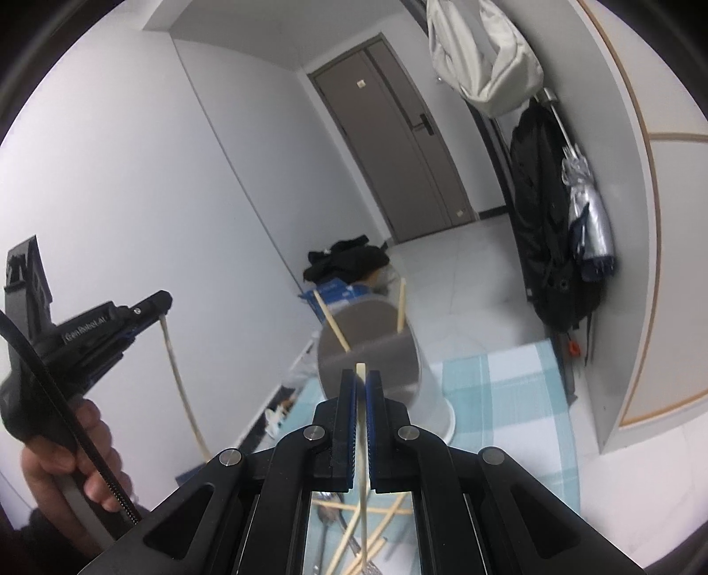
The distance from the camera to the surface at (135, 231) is 76 cm.
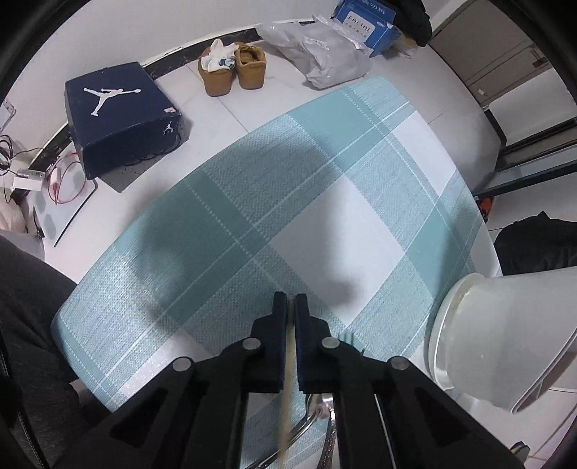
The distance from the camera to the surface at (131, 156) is 39 cm.
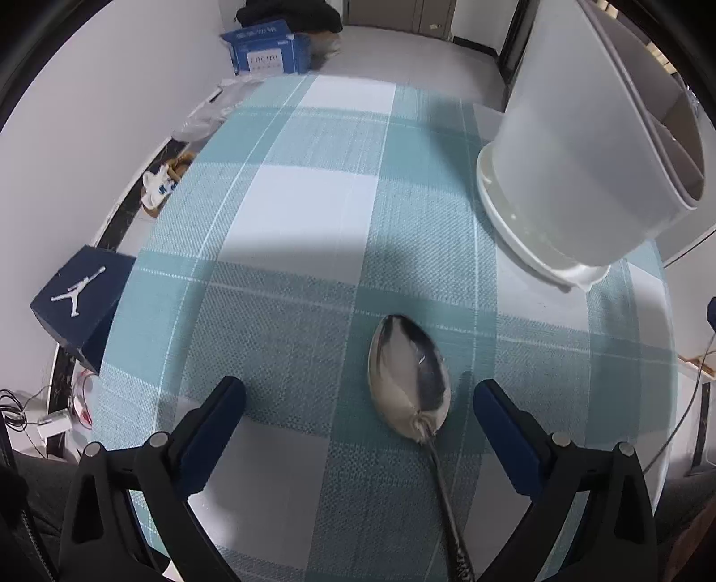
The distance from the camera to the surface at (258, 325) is 12 cm.
